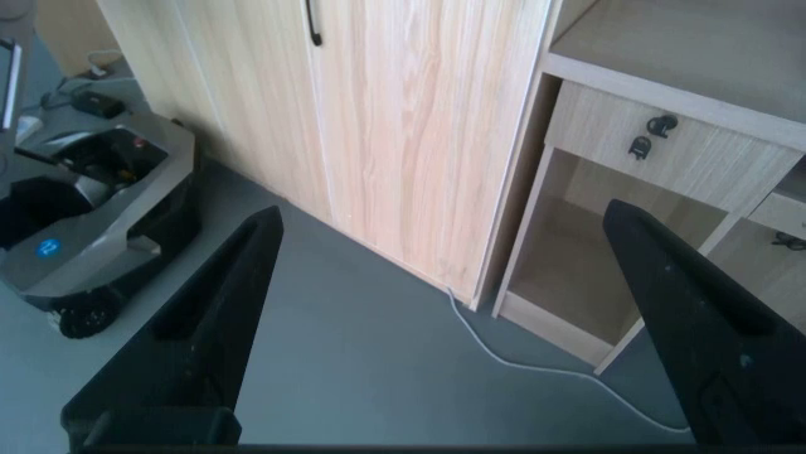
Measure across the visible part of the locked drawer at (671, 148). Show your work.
Real span ≈ 10.2 cm
Opposite edges: (660, 185), (682, 117)
Span in the image = √((682 - 660)² + (185 - 117)²) = 71 px
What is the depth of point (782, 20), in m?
0.64
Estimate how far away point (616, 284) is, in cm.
98.5
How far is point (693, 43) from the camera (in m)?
0.59
